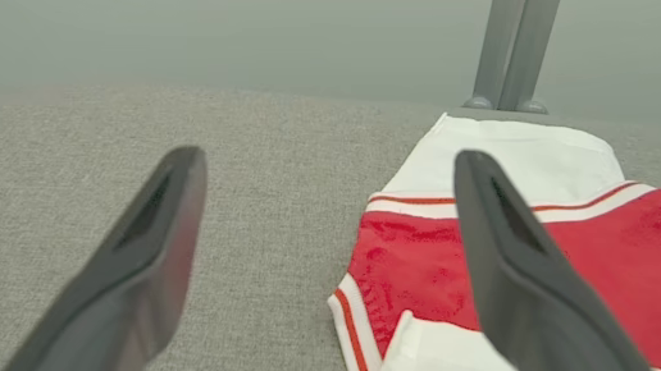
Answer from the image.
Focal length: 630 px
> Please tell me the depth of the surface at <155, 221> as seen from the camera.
8.6 cm or so.
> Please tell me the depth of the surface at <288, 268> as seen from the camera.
29.5 cm or so.
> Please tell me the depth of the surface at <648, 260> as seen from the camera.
31.3 cm or so.
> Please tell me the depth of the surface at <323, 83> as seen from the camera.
77.1 cm or so.
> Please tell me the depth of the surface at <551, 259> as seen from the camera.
8.3 cm or so.
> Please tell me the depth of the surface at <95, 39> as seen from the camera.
73.9 cm or so.
